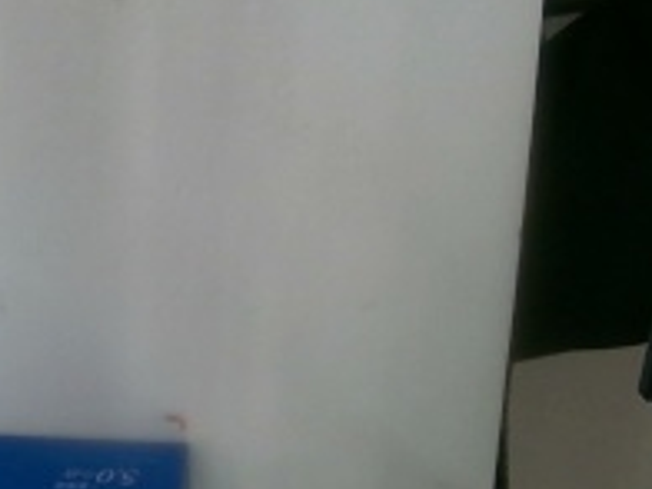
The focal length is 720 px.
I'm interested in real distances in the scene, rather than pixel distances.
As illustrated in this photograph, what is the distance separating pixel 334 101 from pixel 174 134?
0.065 meters

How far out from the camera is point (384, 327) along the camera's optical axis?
1.046 ft

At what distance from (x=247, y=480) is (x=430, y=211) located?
149mm

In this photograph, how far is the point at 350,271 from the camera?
31.0 cm

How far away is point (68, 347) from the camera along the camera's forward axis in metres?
0.308

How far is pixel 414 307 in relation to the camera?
31.7cm

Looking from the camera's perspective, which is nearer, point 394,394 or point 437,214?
point 437,214

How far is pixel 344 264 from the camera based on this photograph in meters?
0.308

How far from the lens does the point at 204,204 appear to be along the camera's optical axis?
0.968ft

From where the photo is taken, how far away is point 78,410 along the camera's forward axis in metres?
0.318

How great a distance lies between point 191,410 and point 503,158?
17.2 centimetres

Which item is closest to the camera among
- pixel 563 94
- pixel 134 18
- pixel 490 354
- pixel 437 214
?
pixel 134 18

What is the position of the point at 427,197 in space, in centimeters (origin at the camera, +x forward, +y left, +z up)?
(30.3, -4.0, 1.9)

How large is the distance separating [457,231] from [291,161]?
0.075 meters

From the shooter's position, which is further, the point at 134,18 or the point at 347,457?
the point at 347,457

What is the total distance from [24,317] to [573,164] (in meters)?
0.308

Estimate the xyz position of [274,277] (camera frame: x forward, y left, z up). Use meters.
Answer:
(0.307, 0.023, -0.014)

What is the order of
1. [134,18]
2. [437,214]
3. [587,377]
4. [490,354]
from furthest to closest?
1. [587,377]
2. [490,354]
3. [437,214]
4. [134,18]

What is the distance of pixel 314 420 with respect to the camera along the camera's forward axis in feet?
1.080

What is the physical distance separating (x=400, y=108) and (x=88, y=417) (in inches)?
7.60

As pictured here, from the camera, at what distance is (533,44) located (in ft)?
0.948

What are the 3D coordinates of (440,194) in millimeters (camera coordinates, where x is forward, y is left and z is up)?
(303, -45, 20)

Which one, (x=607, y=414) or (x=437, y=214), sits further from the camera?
(x=607, y=414)
